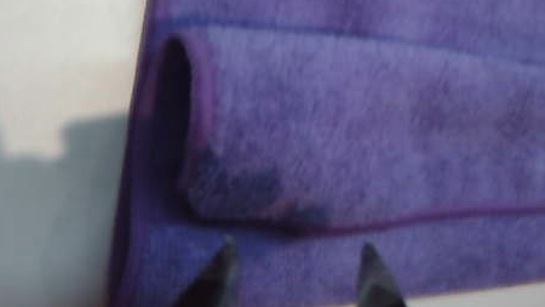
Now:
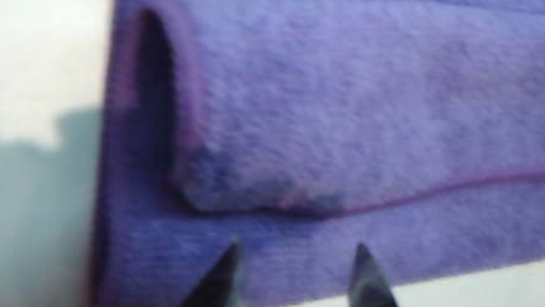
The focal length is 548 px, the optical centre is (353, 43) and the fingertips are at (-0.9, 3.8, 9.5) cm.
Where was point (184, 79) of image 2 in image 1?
[197, 90]
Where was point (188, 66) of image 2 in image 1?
[201, 79]
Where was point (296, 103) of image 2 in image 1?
[292, 121]
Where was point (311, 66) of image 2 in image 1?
[308, 90]
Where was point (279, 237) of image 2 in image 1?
[279, 248]
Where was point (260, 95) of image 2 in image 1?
[262, 110]
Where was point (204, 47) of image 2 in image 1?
[216, 66]
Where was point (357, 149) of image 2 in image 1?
[345, 168]
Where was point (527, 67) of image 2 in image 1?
[505, 112]
